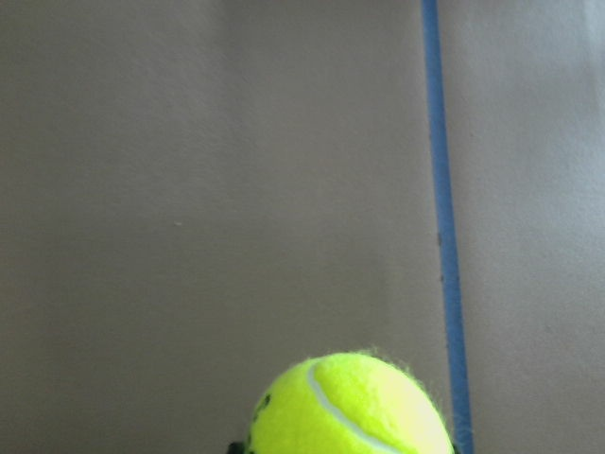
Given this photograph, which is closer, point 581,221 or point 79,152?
point 79,152

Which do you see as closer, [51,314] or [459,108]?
[51,314]

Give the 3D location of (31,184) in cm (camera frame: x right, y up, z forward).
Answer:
(-11.6, 1.7, 18.6)

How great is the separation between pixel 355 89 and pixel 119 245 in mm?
142

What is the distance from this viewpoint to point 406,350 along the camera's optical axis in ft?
0.710

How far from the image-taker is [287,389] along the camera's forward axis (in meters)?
0.147

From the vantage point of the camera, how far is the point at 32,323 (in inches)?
7.00

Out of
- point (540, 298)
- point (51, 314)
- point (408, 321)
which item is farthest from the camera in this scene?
point (540, 298)

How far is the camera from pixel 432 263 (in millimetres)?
228

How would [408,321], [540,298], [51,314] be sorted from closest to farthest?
[51,314], [408,321], [540,298]

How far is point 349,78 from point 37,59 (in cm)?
14.8

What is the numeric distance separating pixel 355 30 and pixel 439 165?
0.284 feet

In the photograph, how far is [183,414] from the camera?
0.613 ft

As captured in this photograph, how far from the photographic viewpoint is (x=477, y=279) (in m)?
0.234

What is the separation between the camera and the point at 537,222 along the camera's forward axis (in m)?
0.249

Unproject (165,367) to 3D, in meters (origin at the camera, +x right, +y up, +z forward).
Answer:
(-0.059, -0.061, 0.188)

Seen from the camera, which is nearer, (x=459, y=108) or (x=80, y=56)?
(x=80, y=56)

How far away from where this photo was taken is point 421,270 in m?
0.226

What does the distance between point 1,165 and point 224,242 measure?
99 millimetres

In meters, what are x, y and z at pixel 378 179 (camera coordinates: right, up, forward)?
(0.039, 0.024, 0.228)

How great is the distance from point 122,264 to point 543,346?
0.720 feet

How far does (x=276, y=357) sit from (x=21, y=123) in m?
0.152

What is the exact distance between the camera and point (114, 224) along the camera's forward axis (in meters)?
0.192
